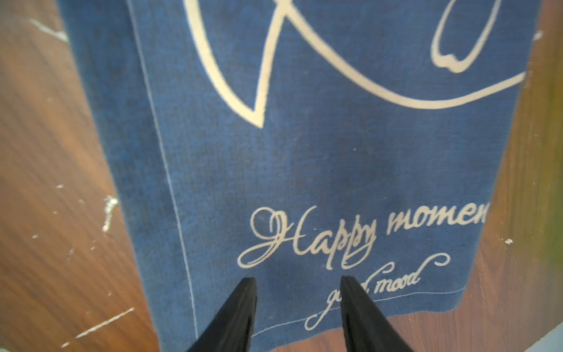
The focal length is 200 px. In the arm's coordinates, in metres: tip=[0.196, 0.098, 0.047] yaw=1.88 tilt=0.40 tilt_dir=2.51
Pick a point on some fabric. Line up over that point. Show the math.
Fabric: pixel (303, 128)
Spot straight below the gripper: (269, 250)
Offset right in the picture ~ 0.017 m
Offset up in the picture ~ 0.069 m
Picture right, in the arm's axes = (cos(yaw), sin(yaw)) = (cos(1.88), sin(1.88)) = (-0.304, 0.953)
Picture up, in the arm's axes = (-sin(yaw), cos(yaw)) = (-0.953, -0.304)
Move = offset right * picture right + offset up * picture up = 0.017 * (-0.304, 0.953) + 0.069 * (-0.953, -0.304) = (-0.071, -0.005) m
Goal = tip + move = (0.196, 0.098) + (-0.071, -0.005) = (0.125, 0.093) m
Distance to move = sqrt((-0.071)**2 + (-0.005)**2) = 0.071 m
Lined up already (within 0.02 m)? 0.071 >= 0.02, so no
